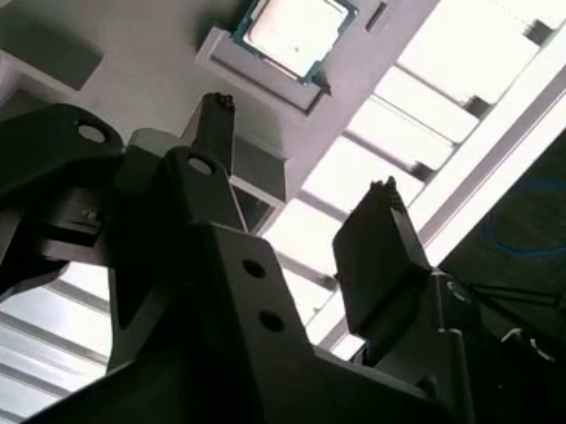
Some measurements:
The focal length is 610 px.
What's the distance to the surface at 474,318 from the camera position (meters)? Maybe 0.116 m.
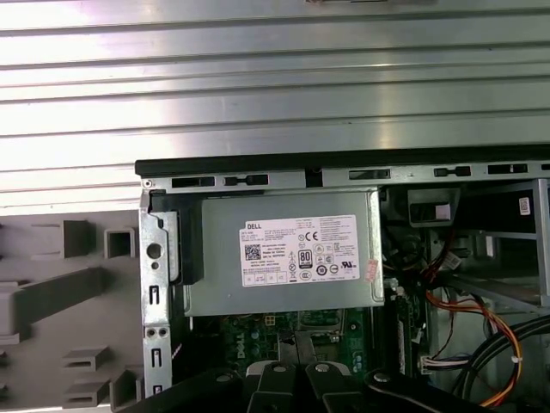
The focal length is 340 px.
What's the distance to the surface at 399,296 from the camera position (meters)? Maybe 0.348 m.
